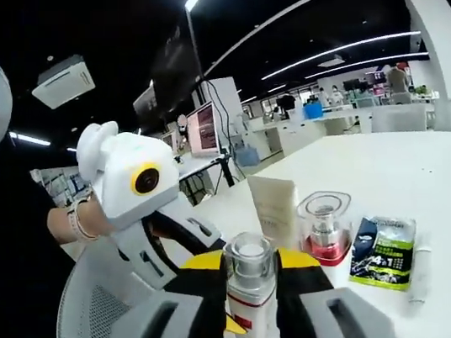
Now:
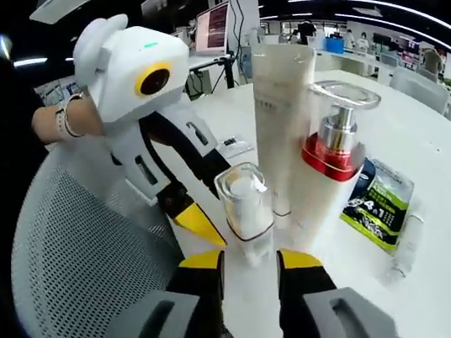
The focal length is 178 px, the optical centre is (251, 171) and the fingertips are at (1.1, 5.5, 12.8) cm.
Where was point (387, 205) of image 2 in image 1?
[394, 252]
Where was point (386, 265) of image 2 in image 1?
[404, 301]
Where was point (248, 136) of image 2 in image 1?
[252, 227]
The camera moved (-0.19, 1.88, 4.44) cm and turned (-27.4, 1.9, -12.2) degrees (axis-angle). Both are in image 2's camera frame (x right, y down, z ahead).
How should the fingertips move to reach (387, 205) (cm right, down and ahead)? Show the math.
Same point in image 1: (394, 252)
Lens distortion: large, but it mostly cancels out here
Corrected for the turn = (394, 252) rotated by (27.4, -1.9, 12.2) degrees = (360, 185)
Disparity in x = 360 - 387 = -27 px
Pixels from centre = 360 - 251 = 109 px
Depth = (focal length * move right - pixels from centre * move ahead) / disparity = (178 * (-0.19) - 109 * 4.44) / (-27) = (-33.82 - 483.96) / (-27) = -517.78 / (-27) = 19.2 cm
Right of the camera: about 19.0 cm
Down from the camera: about 4.8 cm
Offset = (right, down, depth) - fingertips = (19.0, 4.8, 19.2) - (1.1, 5.5, 12.8) = (17.9, -0.7, 6.4) cm
Between the fingers? no
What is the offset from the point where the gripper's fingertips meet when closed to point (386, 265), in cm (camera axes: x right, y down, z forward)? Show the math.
Same point in image 1: (404, 301)
Lens distortion: too large to triangulate
Depth by eye: about 14.1 cm
Right of the camera: about 15.8 cm
Down from the camera: about 11.0 cm
Offset = (right, down, depth) - fingertips = (15.8, 11.0, 14.1) - (1.1, 5.5, 12.8) = (14.7, 5.5, 1.3) cm
Between the fingers? no
